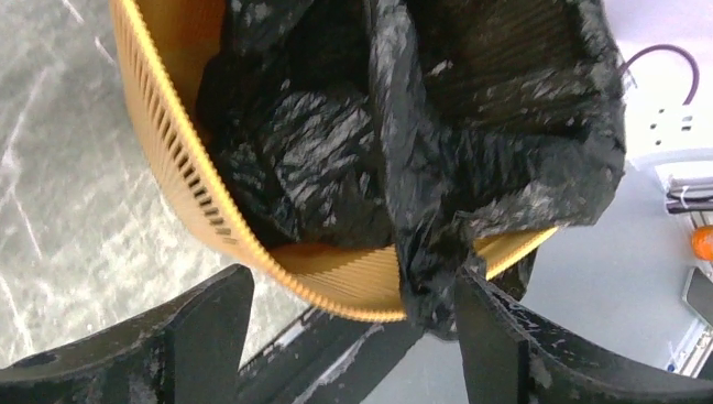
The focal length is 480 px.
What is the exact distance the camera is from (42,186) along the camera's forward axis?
396 millimetres

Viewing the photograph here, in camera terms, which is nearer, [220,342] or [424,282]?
[220,342]

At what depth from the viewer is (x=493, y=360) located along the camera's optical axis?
0.098m

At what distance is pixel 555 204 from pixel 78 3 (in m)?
0.424

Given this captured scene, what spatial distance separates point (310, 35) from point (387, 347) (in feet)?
1.210

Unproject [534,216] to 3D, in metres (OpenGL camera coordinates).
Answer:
(0.084, -0.007, -0.221)

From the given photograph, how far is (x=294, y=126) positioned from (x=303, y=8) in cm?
6.2

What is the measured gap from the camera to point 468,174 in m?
0.238

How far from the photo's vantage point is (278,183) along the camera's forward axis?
0.276 meters

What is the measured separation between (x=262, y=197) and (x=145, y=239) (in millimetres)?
195

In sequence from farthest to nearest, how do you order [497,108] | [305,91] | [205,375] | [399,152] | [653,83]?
[653,83], [497,108], [305,91], [399,152], [205,375]

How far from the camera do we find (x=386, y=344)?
526mm

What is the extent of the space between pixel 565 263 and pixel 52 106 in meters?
0.641

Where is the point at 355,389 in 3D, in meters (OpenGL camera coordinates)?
(0.000, -0.202, -0.506)

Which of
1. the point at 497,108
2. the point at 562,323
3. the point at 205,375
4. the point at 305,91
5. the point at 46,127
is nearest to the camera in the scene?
the point at 205,375

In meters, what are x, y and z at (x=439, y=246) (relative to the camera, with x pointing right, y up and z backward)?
(0.034, -0.018, -0.193)

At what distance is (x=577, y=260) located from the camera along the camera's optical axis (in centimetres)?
68.6

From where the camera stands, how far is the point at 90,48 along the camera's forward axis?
1.379 feet

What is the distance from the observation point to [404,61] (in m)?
0.168

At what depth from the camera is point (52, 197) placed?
399mm

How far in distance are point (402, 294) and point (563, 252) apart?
1.881ft

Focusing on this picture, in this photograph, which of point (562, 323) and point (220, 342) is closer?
point (220, 342)
